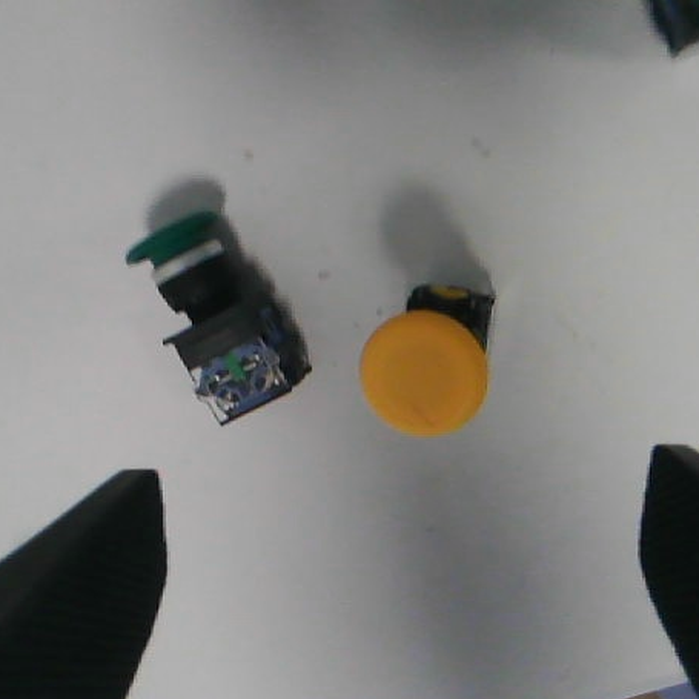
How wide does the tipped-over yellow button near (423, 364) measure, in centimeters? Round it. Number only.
4
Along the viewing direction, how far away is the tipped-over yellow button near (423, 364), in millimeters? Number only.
221
